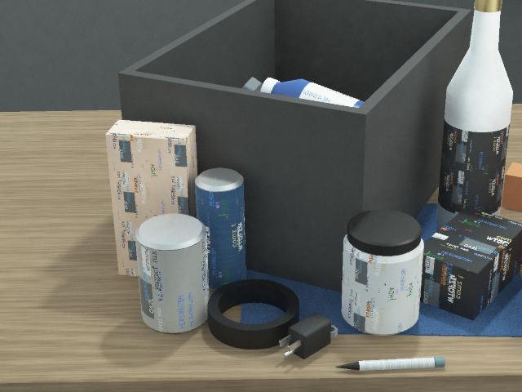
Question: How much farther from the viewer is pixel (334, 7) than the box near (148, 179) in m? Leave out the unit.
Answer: 0.306

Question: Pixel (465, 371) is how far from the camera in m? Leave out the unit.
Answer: 0.970

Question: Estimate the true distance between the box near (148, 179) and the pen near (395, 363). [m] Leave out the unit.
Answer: 0.334

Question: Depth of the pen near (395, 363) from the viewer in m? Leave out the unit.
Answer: 0.969

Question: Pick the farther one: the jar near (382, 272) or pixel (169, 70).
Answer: pixel (169, 70)

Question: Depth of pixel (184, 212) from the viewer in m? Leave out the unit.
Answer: 1.081

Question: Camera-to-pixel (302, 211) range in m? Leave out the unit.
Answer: 1.073

